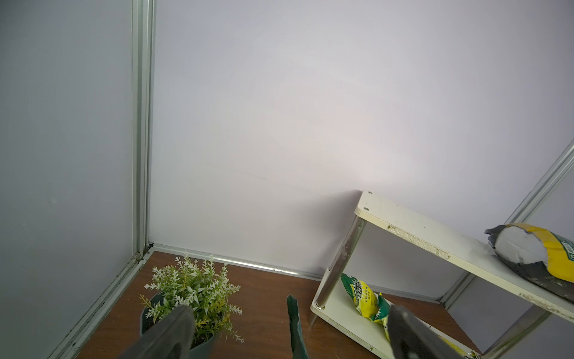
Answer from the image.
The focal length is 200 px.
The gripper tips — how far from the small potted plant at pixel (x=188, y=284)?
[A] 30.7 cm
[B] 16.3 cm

[A]

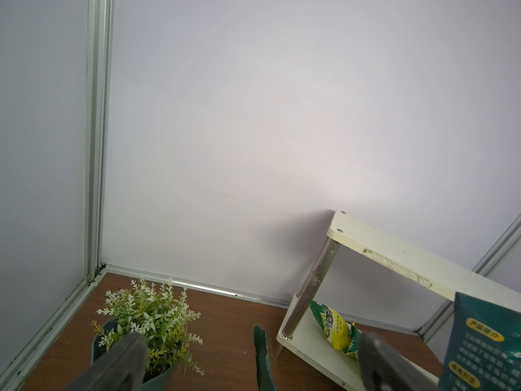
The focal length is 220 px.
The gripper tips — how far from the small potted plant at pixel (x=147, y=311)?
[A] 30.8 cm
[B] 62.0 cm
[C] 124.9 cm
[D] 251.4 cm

[A]

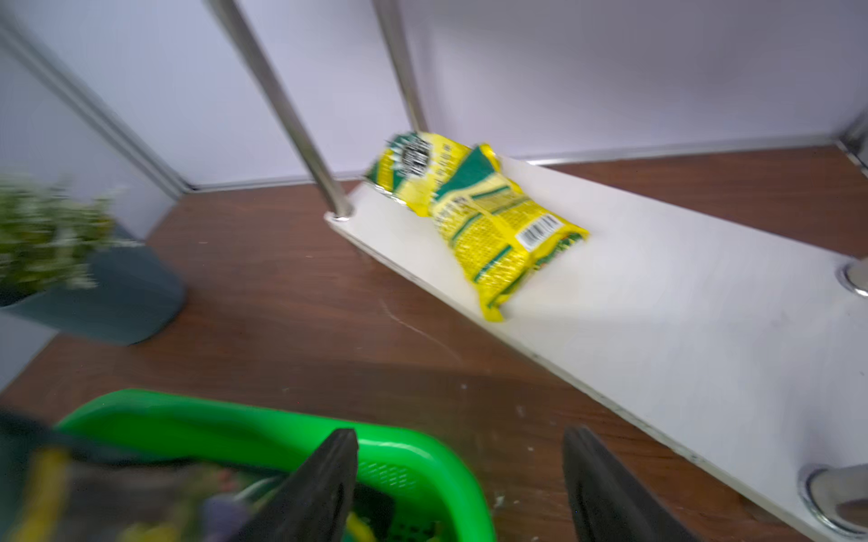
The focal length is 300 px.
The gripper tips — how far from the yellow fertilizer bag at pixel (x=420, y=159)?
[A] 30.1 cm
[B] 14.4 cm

[A]

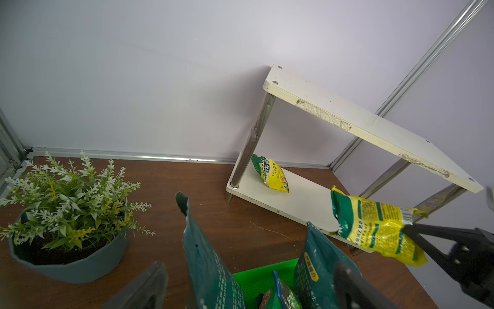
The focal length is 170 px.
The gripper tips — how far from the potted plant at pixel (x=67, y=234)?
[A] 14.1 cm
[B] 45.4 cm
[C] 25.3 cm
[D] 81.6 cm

[C]

